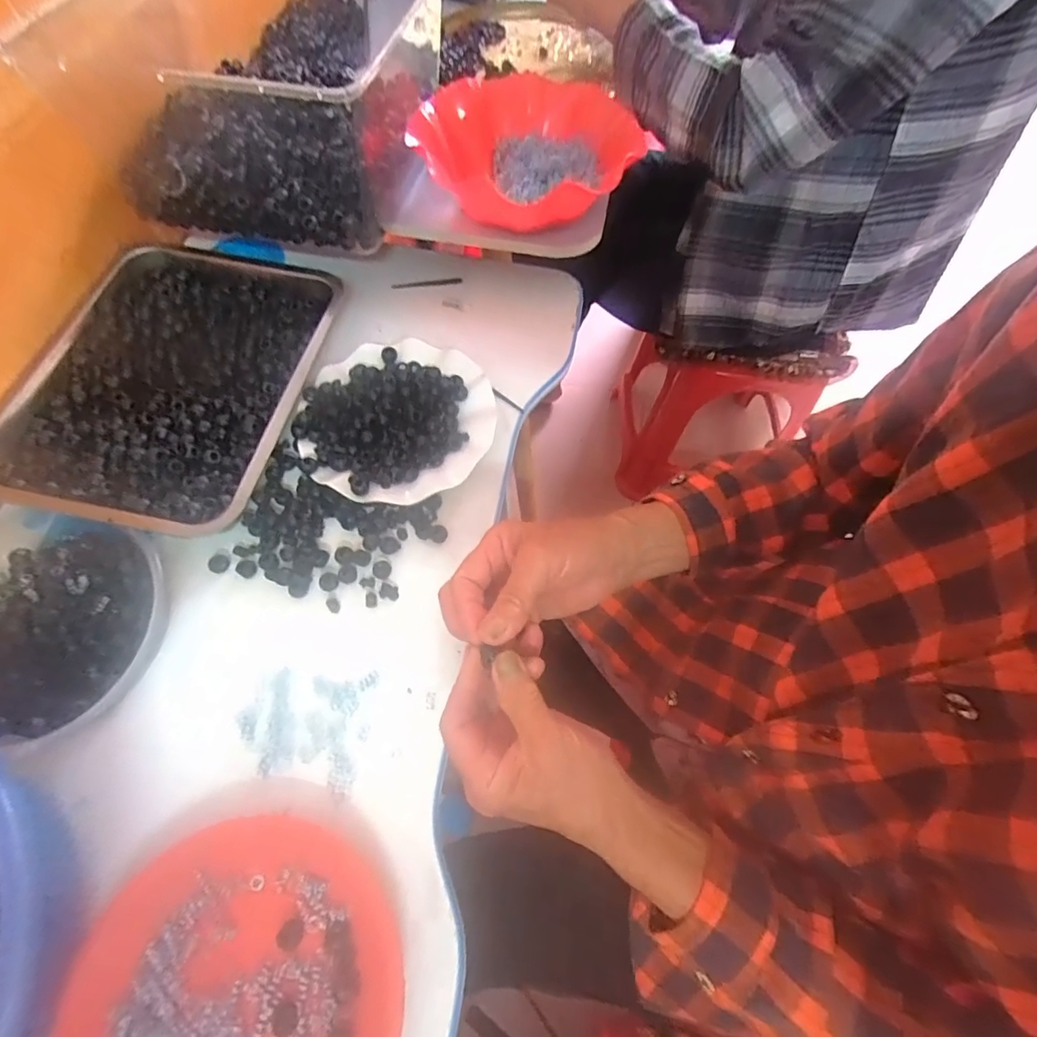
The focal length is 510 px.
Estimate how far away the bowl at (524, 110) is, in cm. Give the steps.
Opposite edges: (405, 143), (648, 143)
Real size: about 25.0 cm
Size in the image = 648 - 405 = 243 px
Depth = focal length * real size / size in the image = 510 * 25.0 / 243 = 52.5 cm
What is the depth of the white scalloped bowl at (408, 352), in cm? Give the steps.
Opposite edges: (314, 386), (491, 386)
Real size: about 17.0 cm
Size in the image = 491 - 314 = 177 px
Depth = focal length * real size / size in the image = 510 * 17.0 / 177 = 49.0 cm
